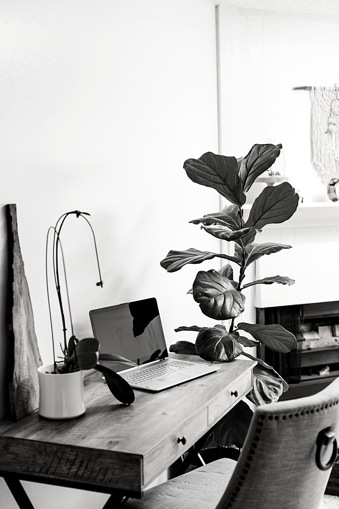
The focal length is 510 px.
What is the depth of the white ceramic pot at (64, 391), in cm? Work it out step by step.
Edges: (52, 364), (52, 418)
Physical size ~ 14.0 cm
Size in the image = 418 - 364 = 54 px
Distance = focal length * physical size / size in the image = 510 * 14.0 / 54 = 132.2 cm
